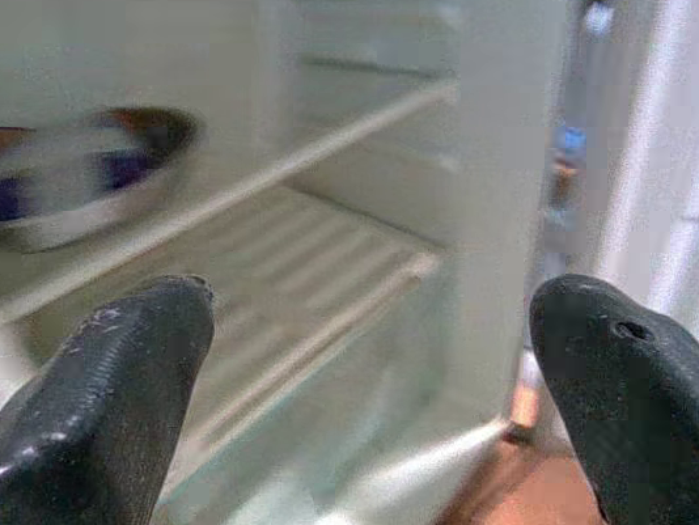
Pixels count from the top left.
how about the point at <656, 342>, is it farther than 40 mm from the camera yes
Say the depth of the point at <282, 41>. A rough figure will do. about 548 mm
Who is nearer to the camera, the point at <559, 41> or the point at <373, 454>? the point at <559, 41>
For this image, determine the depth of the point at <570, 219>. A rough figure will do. about 465 mm
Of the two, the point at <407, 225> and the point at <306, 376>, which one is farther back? the point at <407, 225>
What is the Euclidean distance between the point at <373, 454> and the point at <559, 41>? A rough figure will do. about 450 mm
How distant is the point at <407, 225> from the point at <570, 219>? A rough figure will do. about 170 mm
